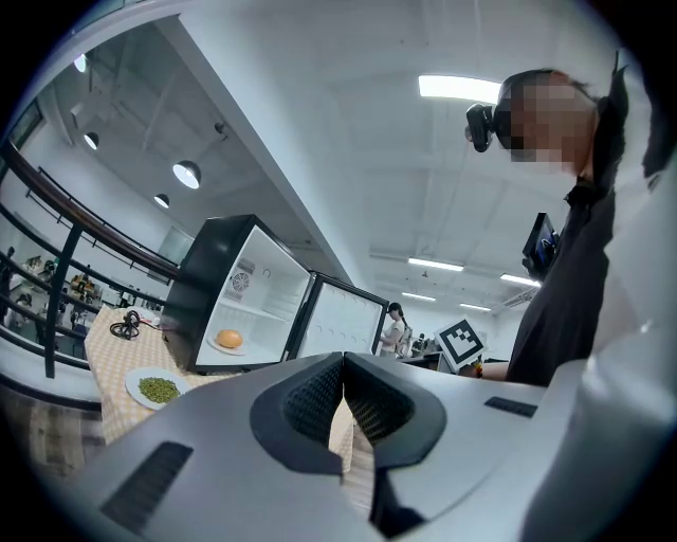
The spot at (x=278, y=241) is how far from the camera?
Approx. 0.52 meters
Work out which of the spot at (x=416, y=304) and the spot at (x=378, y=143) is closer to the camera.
The spot at (x=378, y=143)
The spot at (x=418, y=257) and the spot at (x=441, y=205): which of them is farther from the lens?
The spot at (x=418, y=257)
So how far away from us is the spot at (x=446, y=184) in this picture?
Approx. 2.30 meters
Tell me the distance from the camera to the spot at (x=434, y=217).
Approx. 3.02 meters
